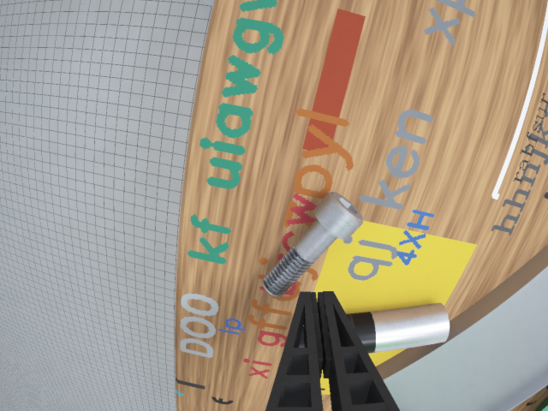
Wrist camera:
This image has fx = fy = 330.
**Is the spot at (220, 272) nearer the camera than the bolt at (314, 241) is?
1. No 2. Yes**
1

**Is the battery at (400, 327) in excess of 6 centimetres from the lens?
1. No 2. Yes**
2

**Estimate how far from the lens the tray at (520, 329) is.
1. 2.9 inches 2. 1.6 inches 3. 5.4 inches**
3

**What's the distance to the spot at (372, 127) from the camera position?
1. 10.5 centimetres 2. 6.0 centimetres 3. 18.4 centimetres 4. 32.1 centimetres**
1

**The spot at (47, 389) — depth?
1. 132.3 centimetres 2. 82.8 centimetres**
1

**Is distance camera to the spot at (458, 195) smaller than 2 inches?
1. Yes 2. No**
2

